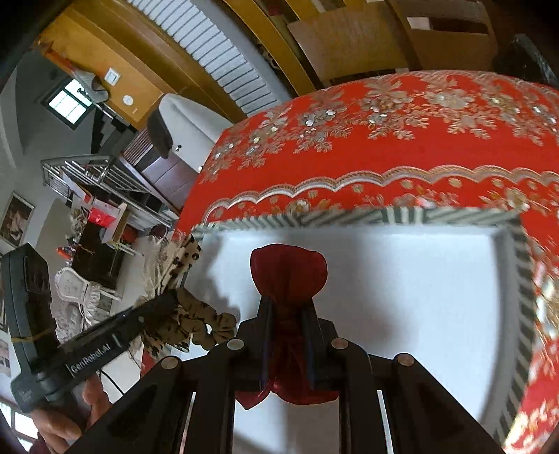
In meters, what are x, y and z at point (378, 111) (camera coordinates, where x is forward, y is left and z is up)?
(0.228, -0.132, 0.186)

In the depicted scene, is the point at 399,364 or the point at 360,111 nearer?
the point at 399,364

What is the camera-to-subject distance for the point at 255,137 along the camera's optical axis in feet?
1.15

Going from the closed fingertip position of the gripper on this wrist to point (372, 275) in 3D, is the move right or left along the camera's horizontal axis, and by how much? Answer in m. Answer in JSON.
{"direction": "right", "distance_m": 0.069}

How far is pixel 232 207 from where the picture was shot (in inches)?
11.38

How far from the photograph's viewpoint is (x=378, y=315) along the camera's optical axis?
0.14m

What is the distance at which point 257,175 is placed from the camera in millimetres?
292

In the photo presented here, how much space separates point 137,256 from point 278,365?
2.88 metres

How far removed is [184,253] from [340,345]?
0.528ft

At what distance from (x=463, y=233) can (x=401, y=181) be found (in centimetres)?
8.0

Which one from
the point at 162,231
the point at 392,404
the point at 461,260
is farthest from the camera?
the point at 162,231

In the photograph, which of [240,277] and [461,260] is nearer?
[461,260]

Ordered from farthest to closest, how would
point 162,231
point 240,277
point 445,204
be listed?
1. point 162,231
2. point 240,277
3. point 445,204

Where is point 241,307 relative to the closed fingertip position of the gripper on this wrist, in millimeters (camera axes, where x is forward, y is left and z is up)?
(79, 41, -23)

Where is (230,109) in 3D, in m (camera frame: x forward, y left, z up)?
(0.822, 0.235, 0.633)

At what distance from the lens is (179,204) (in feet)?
2.91

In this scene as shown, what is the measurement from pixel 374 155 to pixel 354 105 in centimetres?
12.3

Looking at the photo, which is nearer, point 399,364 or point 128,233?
point 399,364

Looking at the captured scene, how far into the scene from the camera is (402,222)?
0.458 feet

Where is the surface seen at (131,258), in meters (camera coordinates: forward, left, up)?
(2.420, 2.039, -0.141)

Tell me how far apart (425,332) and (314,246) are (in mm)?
119

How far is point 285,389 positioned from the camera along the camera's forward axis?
3.79 inches

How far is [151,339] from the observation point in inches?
5.94

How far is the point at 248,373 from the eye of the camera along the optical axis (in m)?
0.07

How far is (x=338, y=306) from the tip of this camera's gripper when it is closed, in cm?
5.4

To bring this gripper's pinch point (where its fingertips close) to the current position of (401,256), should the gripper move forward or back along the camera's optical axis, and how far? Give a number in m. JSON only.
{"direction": "forward", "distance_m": 0.019}

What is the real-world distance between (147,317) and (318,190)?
0.20 meters
